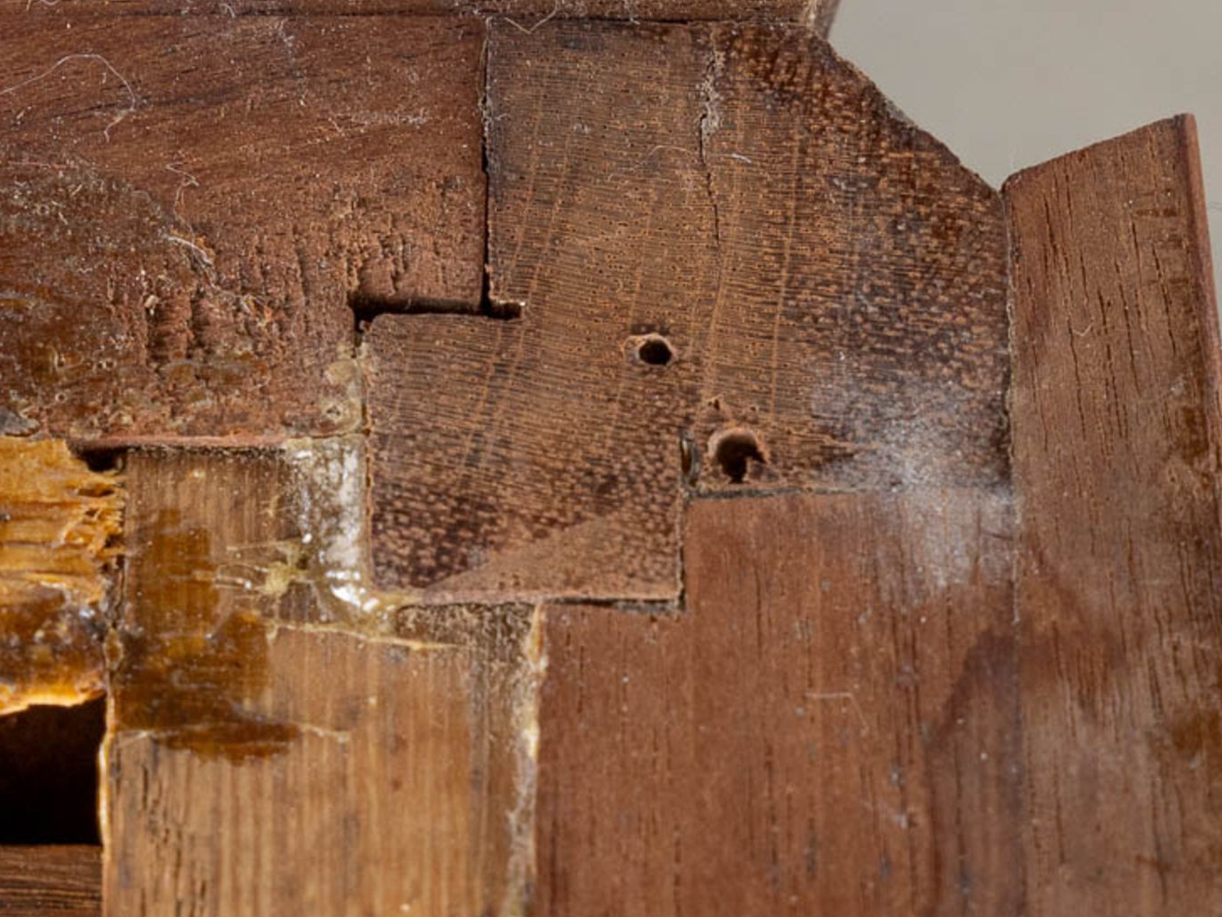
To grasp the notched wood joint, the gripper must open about four centimetres.
